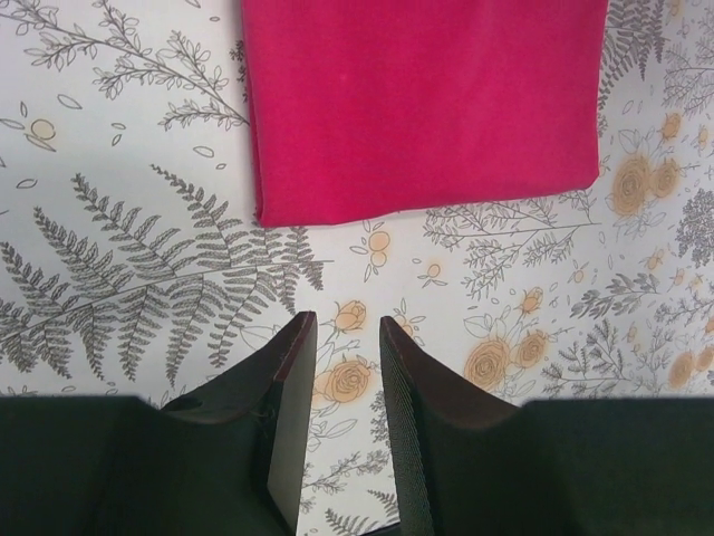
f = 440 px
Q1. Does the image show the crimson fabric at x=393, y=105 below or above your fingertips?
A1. above

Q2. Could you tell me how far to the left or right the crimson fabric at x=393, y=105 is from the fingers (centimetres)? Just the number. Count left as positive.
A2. -2.3

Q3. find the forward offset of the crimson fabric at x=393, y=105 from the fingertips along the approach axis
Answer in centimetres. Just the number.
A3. 11.6

